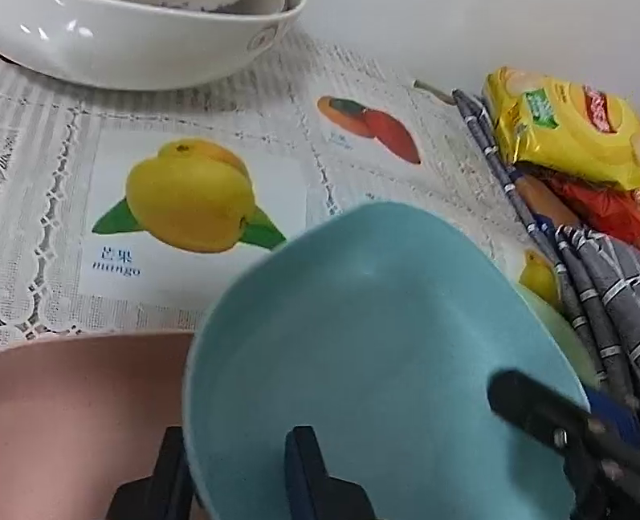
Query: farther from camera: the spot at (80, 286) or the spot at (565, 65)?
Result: spot at (565, 65)
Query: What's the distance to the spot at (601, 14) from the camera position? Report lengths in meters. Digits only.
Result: 0.43
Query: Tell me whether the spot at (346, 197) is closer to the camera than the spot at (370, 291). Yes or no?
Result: No.
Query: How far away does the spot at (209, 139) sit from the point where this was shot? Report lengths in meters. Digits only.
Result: 0.23
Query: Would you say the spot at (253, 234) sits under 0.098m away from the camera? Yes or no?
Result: No.
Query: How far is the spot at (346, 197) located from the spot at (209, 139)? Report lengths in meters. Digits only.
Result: 0.08
